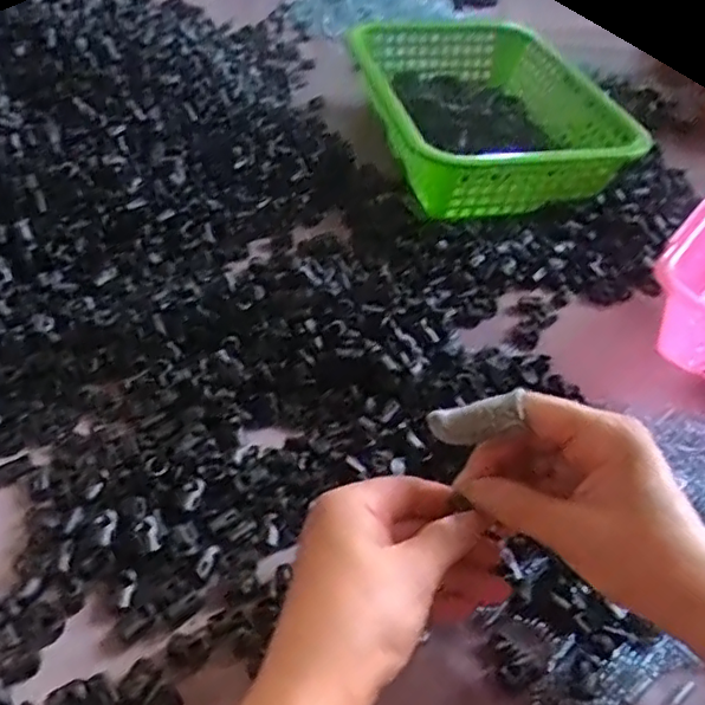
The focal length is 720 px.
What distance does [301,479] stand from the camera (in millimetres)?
431

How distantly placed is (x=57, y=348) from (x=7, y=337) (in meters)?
0.03

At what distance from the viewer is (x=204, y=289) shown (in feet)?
1.67

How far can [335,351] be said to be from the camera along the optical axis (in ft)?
1.59

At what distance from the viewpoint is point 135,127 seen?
615 millimetres

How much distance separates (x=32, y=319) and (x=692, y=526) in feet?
1.35

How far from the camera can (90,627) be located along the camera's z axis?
36.0cm

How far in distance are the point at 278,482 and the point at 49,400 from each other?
159 millimetres

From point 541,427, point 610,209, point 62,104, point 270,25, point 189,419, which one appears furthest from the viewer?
point 270,25

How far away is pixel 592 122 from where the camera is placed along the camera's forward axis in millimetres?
733

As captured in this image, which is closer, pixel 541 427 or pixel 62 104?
pixel 541 427

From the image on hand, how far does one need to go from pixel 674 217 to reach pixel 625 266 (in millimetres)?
61

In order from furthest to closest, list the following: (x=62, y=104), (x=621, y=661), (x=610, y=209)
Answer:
(x=610, y=209) → (x=62, y=104) → (x=621, y=661)

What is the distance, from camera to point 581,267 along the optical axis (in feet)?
2.01

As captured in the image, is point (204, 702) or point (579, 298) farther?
point (579, 298)

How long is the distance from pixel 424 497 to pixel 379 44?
61.2cm

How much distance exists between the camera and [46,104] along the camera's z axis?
1.913ft

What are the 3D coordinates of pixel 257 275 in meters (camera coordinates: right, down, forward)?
(-0.069, -0.056, 0.523)

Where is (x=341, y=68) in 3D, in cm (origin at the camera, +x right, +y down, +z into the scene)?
(-1.4, -35.1, 89.2)

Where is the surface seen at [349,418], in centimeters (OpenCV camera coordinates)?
(-0.2, 4.2, 46.3)

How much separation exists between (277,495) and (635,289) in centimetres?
38.3

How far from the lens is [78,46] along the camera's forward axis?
0.62 metres

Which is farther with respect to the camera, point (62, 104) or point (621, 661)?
point (62, 104)
